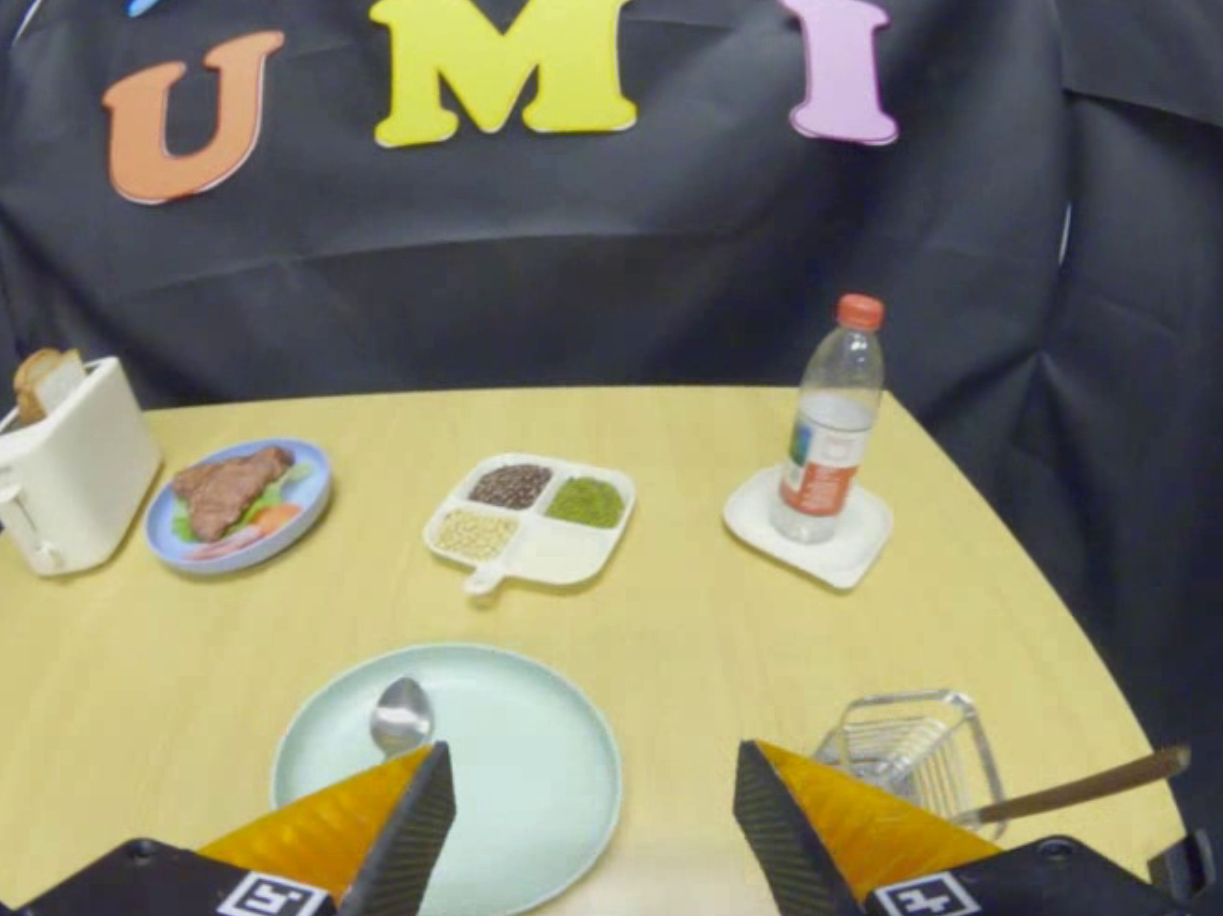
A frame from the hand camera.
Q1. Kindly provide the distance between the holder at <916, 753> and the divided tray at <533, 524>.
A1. 35.7 centimeters

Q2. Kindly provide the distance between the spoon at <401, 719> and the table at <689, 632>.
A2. 21.2 centimeters

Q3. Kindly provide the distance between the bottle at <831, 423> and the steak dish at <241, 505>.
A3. 52.3 centimeters

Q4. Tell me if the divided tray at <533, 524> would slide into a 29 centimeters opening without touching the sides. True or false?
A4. true

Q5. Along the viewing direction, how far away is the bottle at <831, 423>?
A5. 42.4 centimeters

